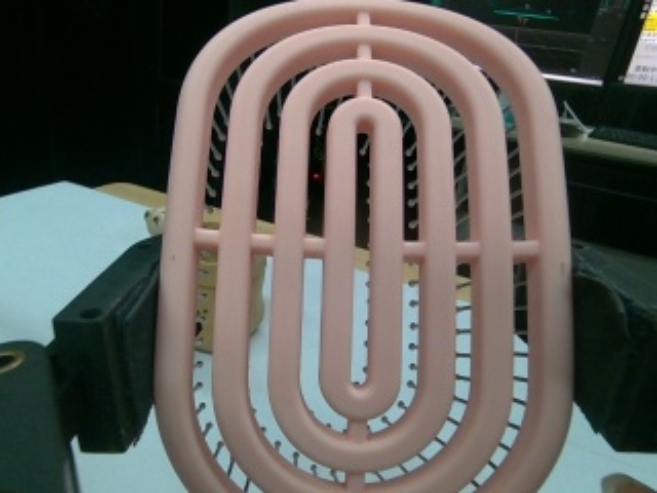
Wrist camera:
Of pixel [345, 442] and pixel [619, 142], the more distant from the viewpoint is pixel [619, 142].
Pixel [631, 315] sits 6 cm from the camera.
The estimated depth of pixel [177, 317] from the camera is 7 cm.
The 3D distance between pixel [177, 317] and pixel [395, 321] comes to 3 cm.
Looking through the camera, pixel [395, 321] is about 7 cm away.
